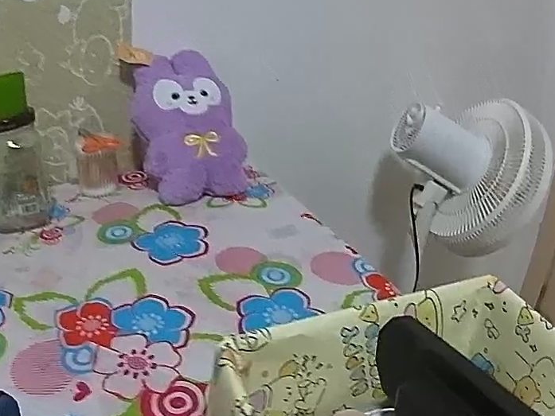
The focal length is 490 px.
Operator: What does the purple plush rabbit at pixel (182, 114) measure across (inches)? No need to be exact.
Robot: 5 inches wide.
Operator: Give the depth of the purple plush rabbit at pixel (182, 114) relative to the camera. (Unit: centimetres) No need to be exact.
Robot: I'd estimate 61 centimetres.
